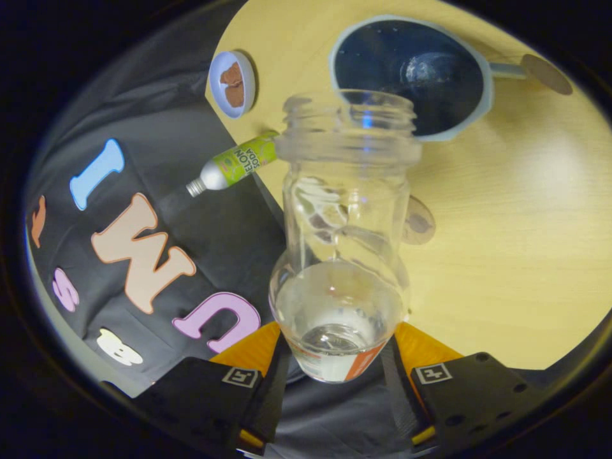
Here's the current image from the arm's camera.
<question>Compute the depth of the surface at 477,227 in camera coordinates.
a) 51 cm
b) 30 cm
c) 18 cm
d) 11 cm</question>
<answer>c) 18 cm</answer>
<question>Estimate depth: the surface at 187,324.
a) 16 cm
b) 58 cm
c) 8 cm
d) 30 cm</question>
<answer>b) 58 cm</answer>
<question>If you measured from the camera, how much farther would the surface at 178,250 be than the surface at 477,284?
a) 65 cm
b) 36 cm
c) 116 cm
d) 210 cm</question>
<answer>b) 36 cm</answer>
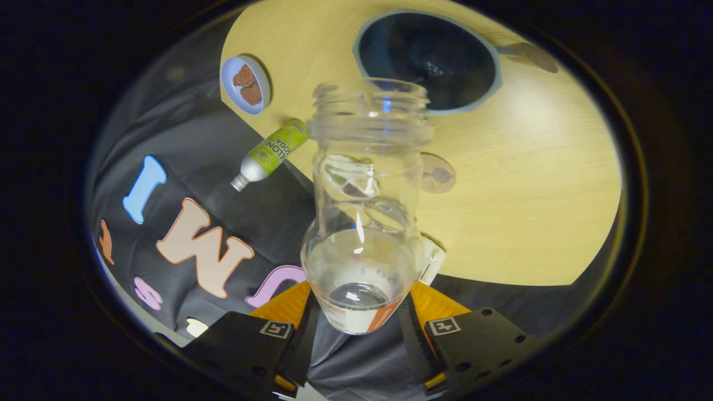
<question>Compute the depth of the surface at 236,213 in camera coordinates.
a) 471 cm
b) 53 cm
c) 227 cm
d) 110 cm</question>
<answer>b) 53 cm</answer>
<question>Estimate depth: the surface at 494,209.
a) 13 cm
b) 7 cm
c) 46 cm
d) 25 cm</question>
<answer>d) 25 cm</answer>
<question>If you measured from the camera, how much farther would the surface at 284,163 be than the surface at 248,317?
a) 23 cm
b) 85 cm
c) 36 cm
d) 55 cm</question>
<answer>d) 55 cm</answer>
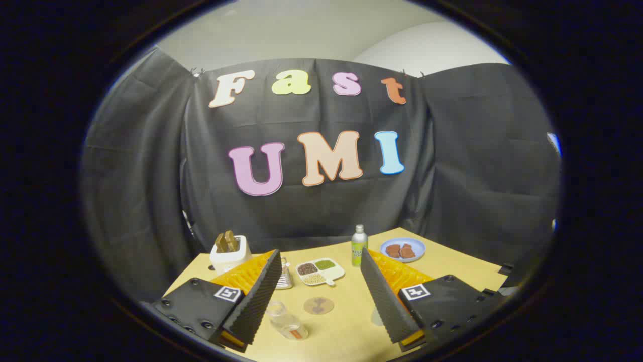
<question>Compute the depth of the surface at 339,301 in camera coordinates.
a) 18 cm
b) 36 cm
c) 75 cm</question>
<answer>b) 36 cm</answer>
<question>Estimate depth: the surface at 380,88.
a) 88 cm
b) 194 cm
c) 425 cm</question>
<answer>a) 88 cm</answer>
<question>If you measured from the camera, how much farther would the surface at 316,271 be than the surface at 280,297?
a) 13 cm
b) 3 cm
c) 6 cm</question>
<answer>a) 13 cm</answer>
